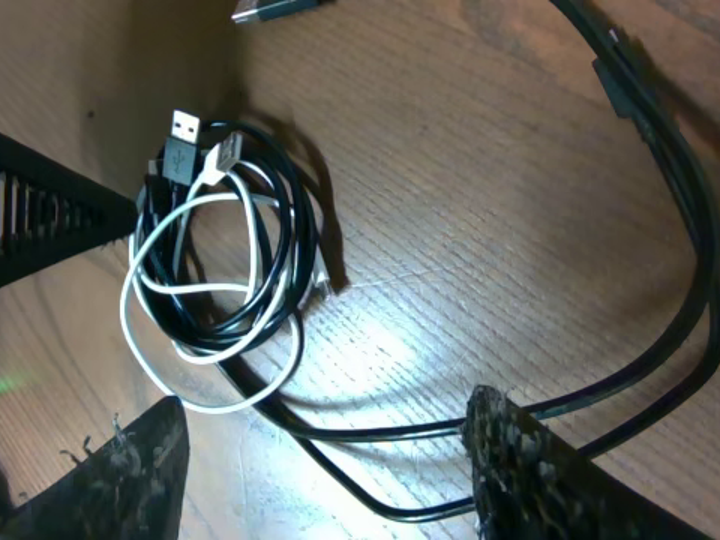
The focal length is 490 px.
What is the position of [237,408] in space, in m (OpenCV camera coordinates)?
(-0.057, 0.064, 0.220)

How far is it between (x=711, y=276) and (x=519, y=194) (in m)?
0.060

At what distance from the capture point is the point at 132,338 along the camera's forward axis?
0.242 metres

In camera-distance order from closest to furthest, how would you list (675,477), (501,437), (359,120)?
(501,437) < (675,477) < (359,120)

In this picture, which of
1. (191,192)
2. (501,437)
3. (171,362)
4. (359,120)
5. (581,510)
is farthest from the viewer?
(171,362)

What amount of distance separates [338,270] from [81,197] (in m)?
0.109

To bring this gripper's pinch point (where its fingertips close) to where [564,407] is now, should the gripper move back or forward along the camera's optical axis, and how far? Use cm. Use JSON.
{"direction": "forward", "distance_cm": 7.6}

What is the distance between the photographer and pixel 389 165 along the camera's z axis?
192 millimetres

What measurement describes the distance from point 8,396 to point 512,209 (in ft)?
1.103

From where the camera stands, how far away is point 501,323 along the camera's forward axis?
179mm

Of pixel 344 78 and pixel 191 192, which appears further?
pixel 191 192

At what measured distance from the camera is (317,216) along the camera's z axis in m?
0.205

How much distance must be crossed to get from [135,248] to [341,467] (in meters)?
0.137

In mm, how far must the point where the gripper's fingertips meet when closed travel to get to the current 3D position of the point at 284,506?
148

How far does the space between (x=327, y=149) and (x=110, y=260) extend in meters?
0.144

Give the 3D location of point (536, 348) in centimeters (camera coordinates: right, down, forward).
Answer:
(6.1, 2.7, 17.5)

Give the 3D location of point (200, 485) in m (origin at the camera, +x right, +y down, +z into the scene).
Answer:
(-0.081, 0.109, 0.240)

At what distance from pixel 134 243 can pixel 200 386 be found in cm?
7.7

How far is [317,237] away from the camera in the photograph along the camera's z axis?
20.5 cm

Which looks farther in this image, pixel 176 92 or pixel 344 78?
pixel 176 92

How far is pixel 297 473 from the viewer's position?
21.7 cm

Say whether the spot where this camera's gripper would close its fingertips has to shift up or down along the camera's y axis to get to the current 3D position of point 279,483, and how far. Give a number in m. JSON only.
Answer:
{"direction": "down", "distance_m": 0.064}

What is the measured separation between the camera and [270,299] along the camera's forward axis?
20.0 cm

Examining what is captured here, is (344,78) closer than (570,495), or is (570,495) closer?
(570,495)

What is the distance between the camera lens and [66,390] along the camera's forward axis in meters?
0.281

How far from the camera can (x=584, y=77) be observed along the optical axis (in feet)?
0.538

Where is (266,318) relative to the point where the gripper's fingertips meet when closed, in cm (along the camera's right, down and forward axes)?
(-3.0, -1.4, 10.3)
